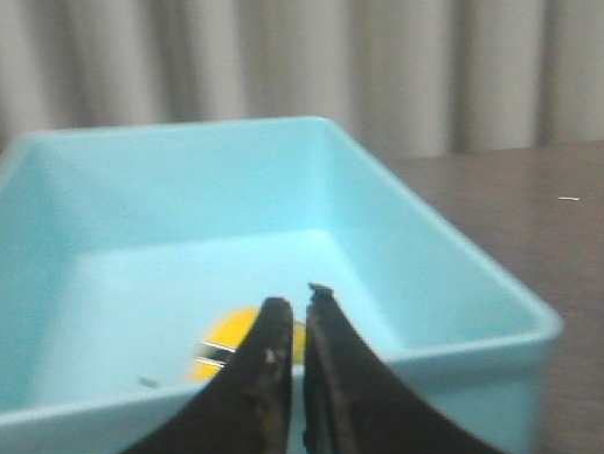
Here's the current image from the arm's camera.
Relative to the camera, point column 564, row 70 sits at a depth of 28.1 in.
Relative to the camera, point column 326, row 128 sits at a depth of 17.7 in.
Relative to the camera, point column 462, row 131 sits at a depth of 27.9 in.
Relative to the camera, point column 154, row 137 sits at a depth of 16.8 in.
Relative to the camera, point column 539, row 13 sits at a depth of 25.7 in.
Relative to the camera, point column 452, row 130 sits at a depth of 27.3 in.
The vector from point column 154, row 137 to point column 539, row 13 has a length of 18.8 in.
